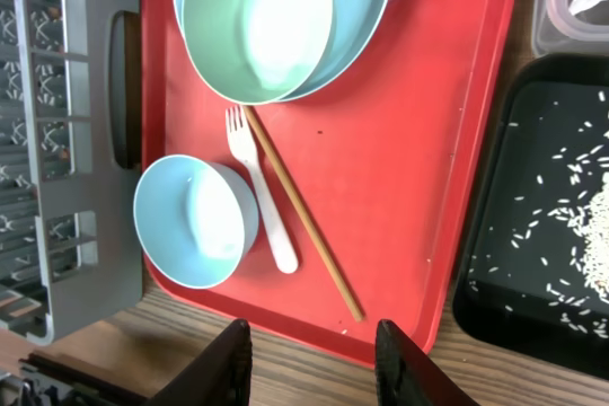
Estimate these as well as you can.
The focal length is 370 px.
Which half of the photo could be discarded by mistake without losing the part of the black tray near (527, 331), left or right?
left
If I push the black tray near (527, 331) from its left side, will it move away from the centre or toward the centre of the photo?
away from the centre
